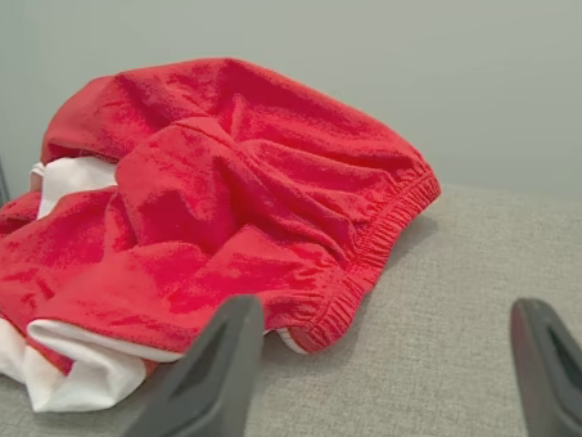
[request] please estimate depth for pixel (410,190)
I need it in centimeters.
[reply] Estimated at 38.4 centimeters.
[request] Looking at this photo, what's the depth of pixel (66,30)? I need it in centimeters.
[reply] Pixel (66,30) sits about 89.2 centimeters away.
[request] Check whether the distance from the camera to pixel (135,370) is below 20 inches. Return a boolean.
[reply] True
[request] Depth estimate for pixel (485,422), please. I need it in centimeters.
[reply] Close to 25.2 centimeters.
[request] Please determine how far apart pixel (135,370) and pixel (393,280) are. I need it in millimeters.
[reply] 154 millimeters
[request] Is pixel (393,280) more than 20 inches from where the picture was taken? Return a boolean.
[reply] False
